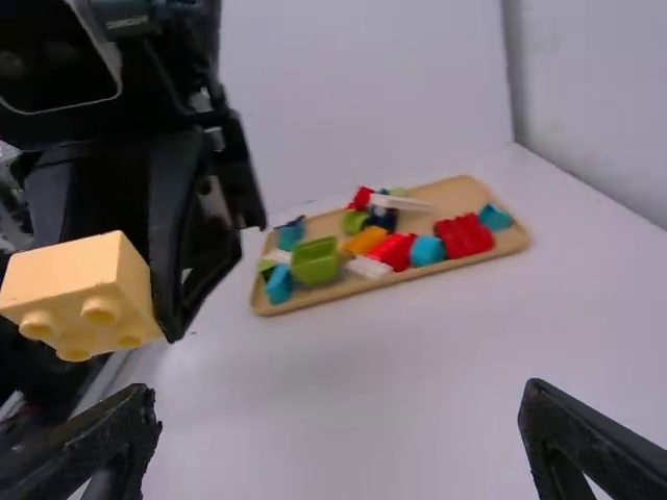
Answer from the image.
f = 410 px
tool-frame up/down offset to the small yellow block near (x=75, y=296) ... Up: 0.8 inches
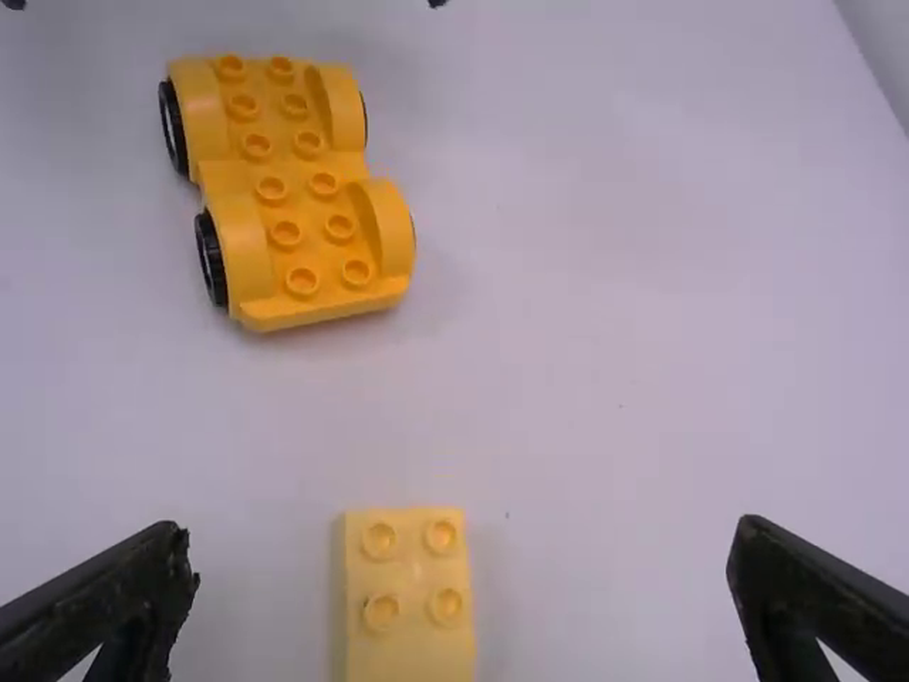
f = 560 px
tool-frame up/down offset to the yellow studded block near (x=405, y=631) ... Down: 1.7 inches
